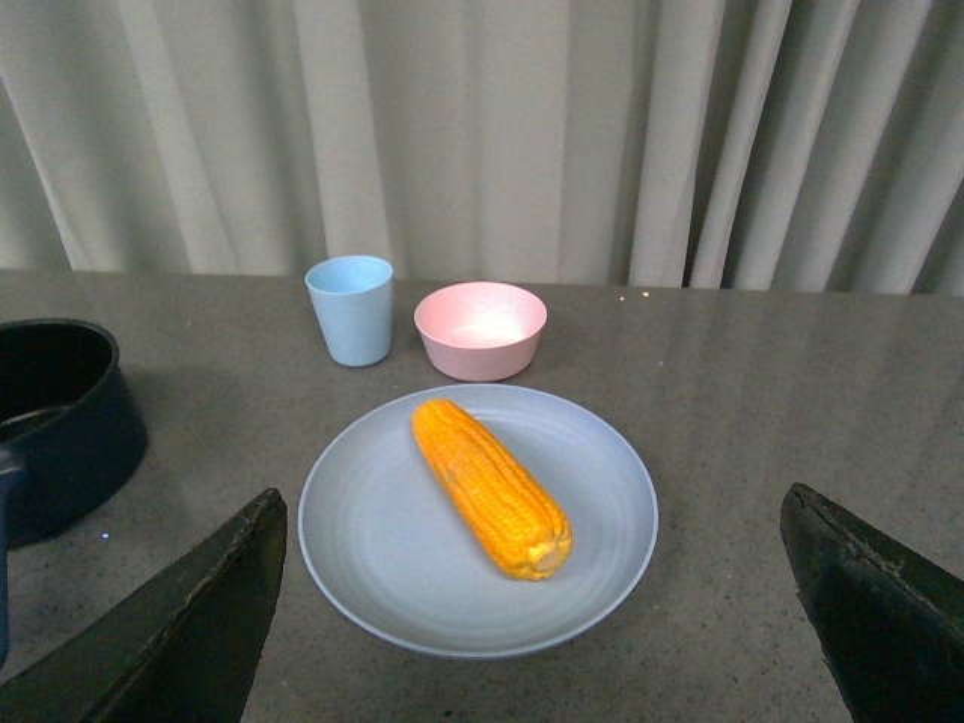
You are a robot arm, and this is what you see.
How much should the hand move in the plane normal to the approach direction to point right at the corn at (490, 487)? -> left: 0.4 cm, then down: 17.2 cm
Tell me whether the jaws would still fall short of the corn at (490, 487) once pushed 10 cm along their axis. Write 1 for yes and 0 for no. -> 1
